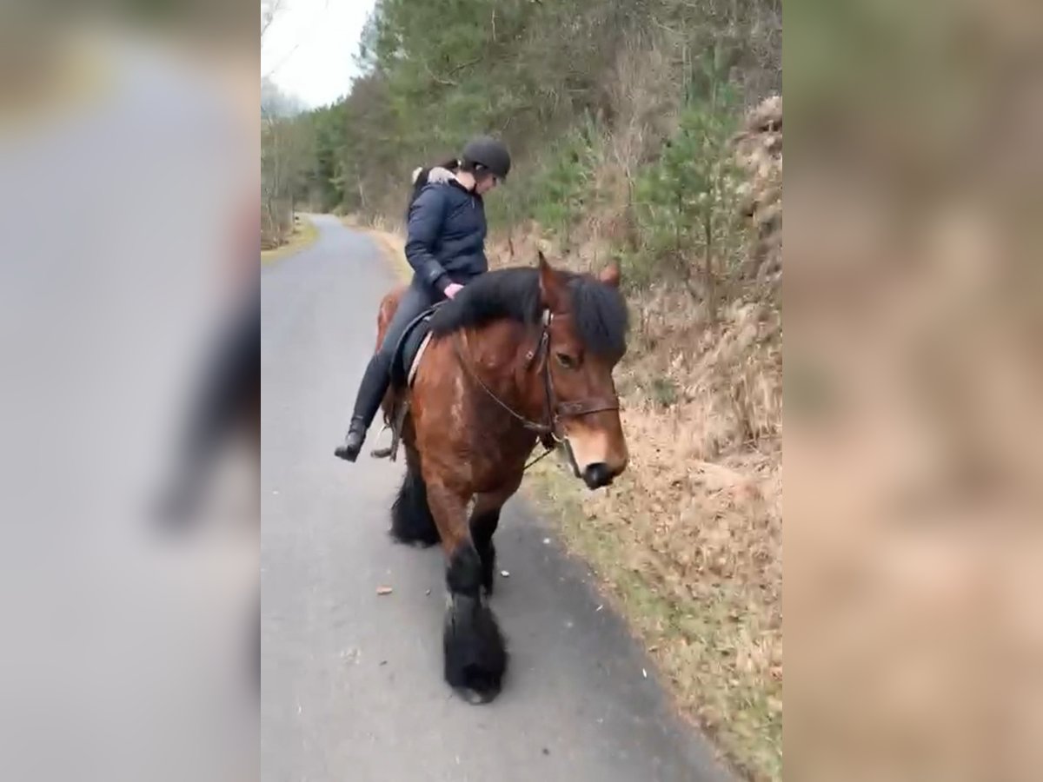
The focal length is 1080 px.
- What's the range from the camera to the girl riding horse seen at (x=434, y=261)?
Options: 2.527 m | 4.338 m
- 4.338 m
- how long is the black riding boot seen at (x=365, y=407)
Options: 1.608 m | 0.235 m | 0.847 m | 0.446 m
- 0.446 m
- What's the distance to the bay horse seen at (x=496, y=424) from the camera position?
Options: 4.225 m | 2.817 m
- 4.225 m
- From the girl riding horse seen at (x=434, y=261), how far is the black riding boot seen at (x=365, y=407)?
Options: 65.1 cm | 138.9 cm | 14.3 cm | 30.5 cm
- 65.1 cm
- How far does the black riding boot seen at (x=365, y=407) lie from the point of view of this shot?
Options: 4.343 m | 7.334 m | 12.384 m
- 4.343 m
